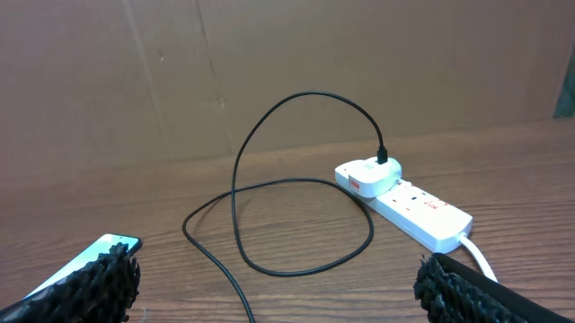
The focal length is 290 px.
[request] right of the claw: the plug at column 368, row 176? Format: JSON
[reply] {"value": true}
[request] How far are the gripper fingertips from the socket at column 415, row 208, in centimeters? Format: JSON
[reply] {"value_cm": 30.3}
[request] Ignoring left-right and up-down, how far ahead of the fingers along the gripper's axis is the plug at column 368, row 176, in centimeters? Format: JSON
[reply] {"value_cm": 26.9}
